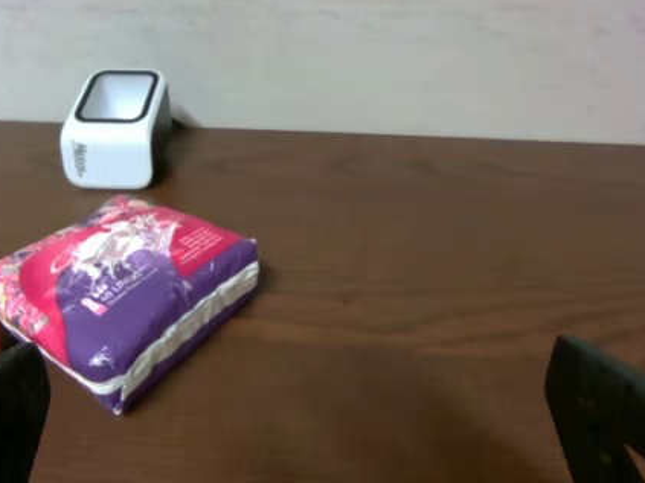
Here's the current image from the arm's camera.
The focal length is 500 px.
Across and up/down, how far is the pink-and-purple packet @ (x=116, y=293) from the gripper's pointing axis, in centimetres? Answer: left 10 centimetres, then down 8 centimetres
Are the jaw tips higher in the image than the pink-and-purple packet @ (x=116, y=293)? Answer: no
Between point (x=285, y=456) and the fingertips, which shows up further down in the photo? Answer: point (x=285, y=456)
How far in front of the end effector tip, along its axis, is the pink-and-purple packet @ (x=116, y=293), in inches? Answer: 6 inches
